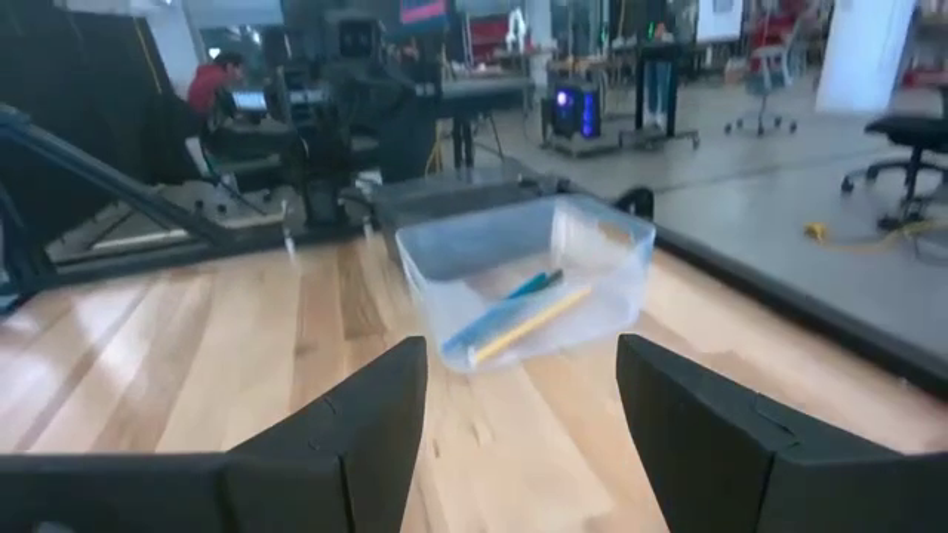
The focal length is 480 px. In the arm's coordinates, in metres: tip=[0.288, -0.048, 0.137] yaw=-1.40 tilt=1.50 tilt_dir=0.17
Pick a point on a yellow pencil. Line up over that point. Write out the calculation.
Yellow pencil: pixel (571, 298)
Going straight down, the gripper lands: below the picture
Offset right in the picture ≈ 0.058 m
Offset up in the picture ≈ 0.240 m
Picture right, in the arm's axes = (cos(yaw), sin(yaw)) = (cos(-1.40), sin(-1.40)) = (0.170, -0.985)
Picture up, in the arm's axes = (-sin(yaw), cos(yaw)) = (0.985, 0.170)
Move = offset right · picture right + offset up · picture up = 0.058 · (0.170, -0.985) + 0.240 · (0.985, 0.170) = (0.246, -0.016) m
Goal = tip + move = (0.288, -0.048) + (0.246, -0.016) = (0.534, -0.064) m
Length of the move = √(0.246² + (-0.016)²) = 0.247 m
Lined up before moving (within 0.02 m)? 0.247 ≥ 0.02, so no
